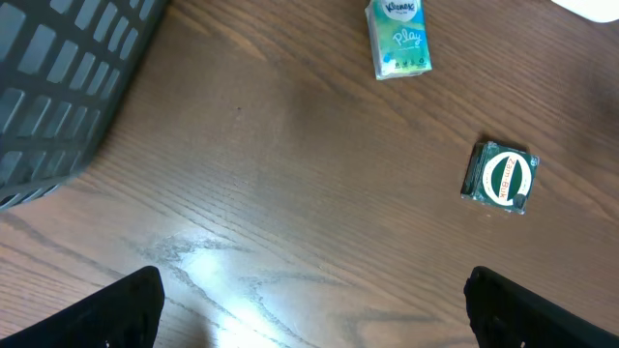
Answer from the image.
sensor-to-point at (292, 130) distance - 12.7 in.
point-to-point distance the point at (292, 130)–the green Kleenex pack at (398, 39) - 5.3 in.
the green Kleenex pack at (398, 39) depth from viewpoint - 11.8 in.
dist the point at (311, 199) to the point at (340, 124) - 3.3 in.
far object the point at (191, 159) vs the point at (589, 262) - The point at (589, 262).
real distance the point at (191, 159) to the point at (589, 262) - 18.3 in.
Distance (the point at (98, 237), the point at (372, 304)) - 11.3 in.
